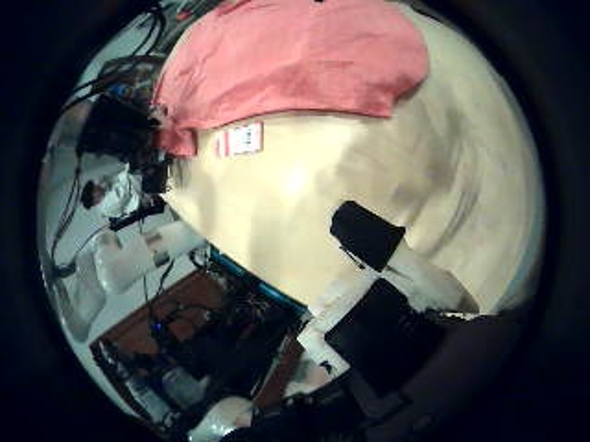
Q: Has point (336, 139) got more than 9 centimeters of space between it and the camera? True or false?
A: True.
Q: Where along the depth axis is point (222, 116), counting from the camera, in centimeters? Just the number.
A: 16.2
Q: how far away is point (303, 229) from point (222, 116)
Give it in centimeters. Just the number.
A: 20.1
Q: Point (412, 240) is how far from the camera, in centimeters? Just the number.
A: 12.5
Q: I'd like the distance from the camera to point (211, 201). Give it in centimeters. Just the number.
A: 24.5
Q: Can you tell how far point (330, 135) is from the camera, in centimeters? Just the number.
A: 13.2
